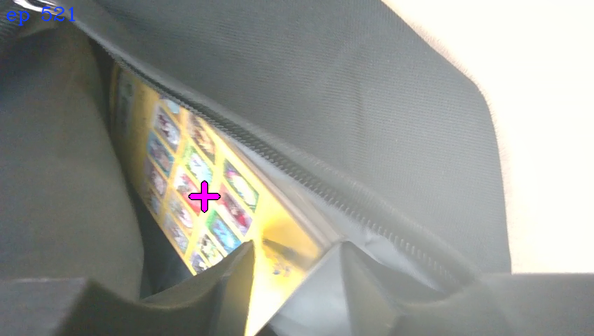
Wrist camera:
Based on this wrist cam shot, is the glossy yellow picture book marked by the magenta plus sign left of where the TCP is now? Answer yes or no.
yes
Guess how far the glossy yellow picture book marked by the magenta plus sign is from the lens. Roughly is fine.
Close to 17 centimetres.
